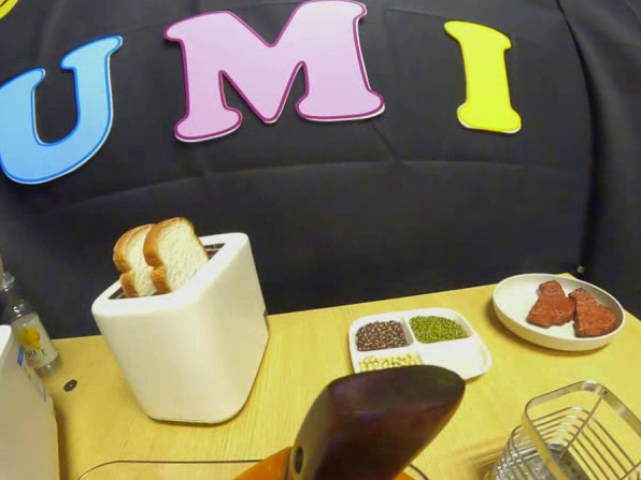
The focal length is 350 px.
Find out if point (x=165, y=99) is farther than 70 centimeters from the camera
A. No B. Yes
A. No

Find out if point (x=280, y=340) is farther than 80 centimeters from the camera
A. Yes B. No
B. No

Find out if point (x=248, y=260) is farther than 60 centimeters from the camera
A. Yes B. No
B. No

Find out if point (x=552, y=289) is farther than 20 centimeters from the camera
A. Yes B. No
A. Yes

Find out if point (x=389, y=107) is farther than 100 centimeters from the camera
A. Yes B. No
B. No

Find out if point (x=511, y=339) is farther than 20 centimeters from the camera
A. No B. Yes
B. Yes

